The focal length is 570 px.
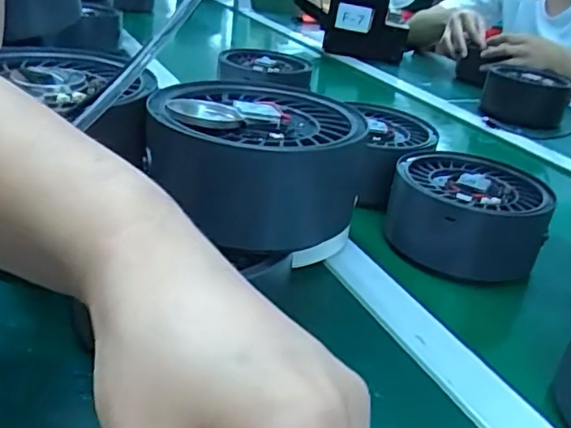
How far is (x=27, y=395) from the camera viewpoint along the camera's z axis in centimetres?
32.0

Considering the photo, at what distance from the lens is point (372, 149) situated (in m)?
0.567

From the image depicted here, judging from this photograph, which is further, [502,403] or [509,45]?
[509,45]

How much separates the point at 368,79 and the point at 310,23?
0.558 m

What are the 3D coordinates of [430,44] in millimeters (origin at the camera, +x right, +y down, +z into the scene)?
(384, -451, 1511)

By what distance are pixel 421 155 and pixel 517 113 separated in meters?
0.556

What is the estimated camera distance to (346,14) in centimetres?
130.8

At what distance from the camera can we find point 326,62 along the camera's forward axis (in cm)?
128.2

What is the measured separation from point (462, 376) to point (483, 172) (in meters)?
0.246

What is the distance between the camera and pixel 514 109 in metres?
1.026

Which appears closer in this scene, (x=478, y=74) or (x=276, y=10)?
(x=478, y=74)

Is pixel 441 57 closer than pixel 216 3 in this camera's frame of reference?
Yes

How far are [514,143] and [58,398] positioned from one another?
2.584 ft

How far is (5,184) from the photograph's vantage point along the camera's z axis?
206mm

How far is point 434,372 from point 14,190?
0.281 metres

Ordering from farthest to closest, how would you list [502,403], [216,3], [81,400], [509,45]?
1. [216,3]
2. [509,45]
3. [502,403]
4. [81,400]

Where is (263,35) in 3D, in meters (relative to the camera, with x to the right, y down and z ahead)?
(-0.068, -0.546, 1.739)

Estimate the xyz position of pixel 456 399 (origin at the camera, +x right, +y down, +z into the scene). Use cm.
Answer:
(10.6, 11.5, 35.4)

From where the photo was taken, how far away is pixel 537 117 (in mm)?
1011

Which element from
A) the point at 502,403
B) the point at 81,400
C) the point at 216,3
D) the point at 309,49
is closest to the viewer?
the point at 81,400

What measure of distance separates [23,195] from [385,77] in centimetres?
107.1

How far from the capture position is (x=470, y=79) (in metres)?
1.239

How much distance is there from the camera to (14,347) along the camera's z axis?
1.150 ft
